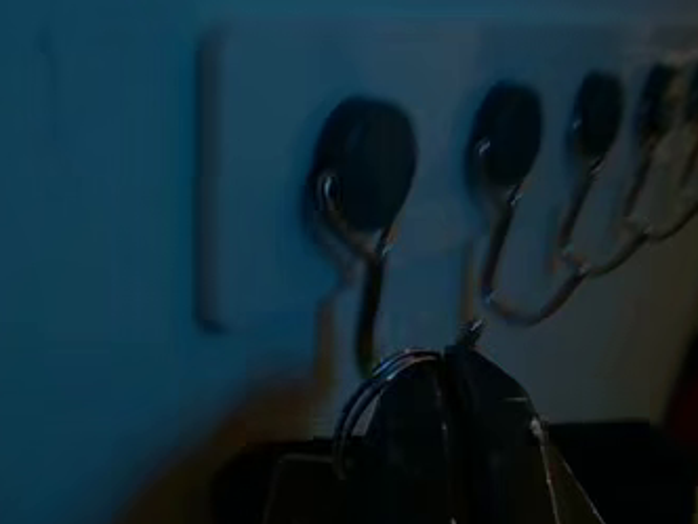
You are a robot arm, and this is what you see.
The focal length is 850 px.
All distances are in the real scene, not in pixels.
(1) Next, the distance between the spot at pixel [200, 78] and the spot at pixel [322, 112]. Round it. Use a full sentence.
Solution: Measured in 3D, the distance from the spot at pixel [200, 78] to the spot at pixel [322, 112] is 2 cm.
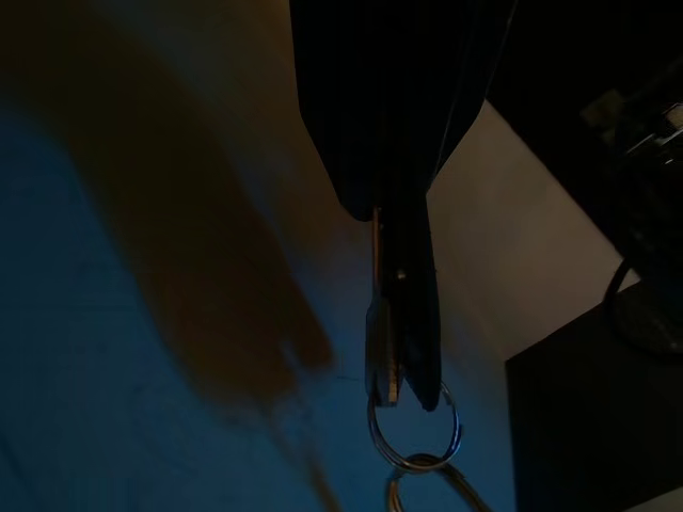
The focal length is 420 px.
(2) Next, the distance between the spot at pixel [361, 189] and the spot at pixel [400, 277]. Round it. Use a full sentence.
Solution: Measured in 3D, the distance from the spot at pixel [361, 189] to the spot at pixel [400, 277] is 2 cm.
